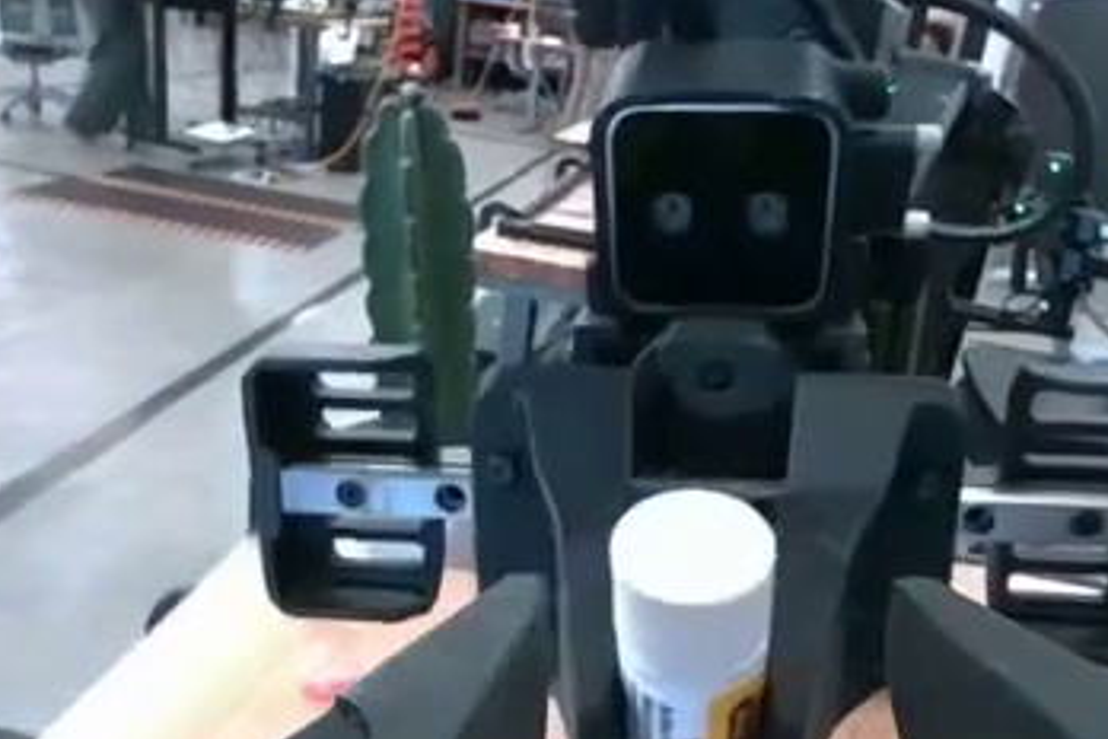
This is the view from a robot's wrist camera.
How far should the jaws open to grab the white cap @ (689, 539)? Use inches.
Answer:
Something like 0.7 inches.
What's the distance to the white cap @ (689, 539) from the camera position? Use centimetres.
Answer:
That's 12.6 centimetres.
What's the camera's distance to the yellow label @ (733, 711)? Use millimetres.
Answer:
That's 133 millimetres.
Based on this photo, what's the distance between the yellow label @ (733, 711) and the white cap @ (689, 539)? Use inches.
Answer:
It's about 1.0 inches.
